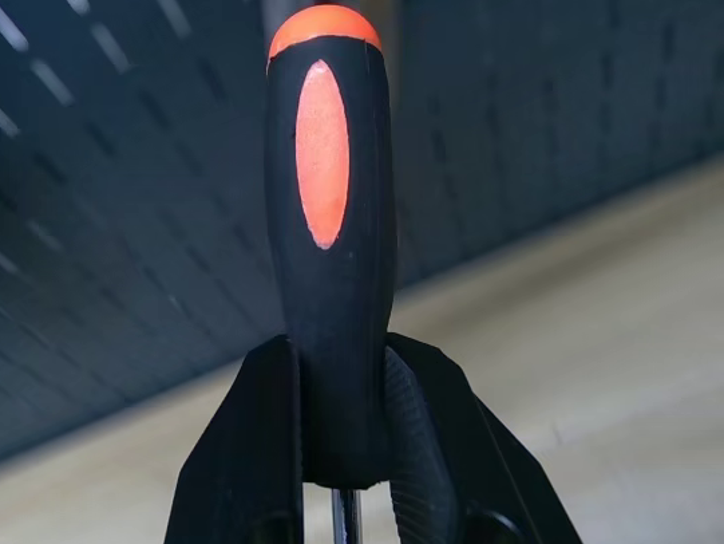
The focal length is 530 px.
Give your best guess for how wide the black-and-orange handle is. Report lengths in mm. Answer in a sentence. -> The physical width of the black-and-orange handle comes out to 21 millimeters.
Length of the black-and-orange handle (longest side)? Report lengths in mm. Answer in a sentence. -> The actual length of the black-and-orange handle is close to 82 millimeters.
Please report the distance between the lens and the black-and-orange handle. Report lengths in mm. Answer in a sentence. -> The black-and-orange handle lies at roughly 87 millimeters from the camera.
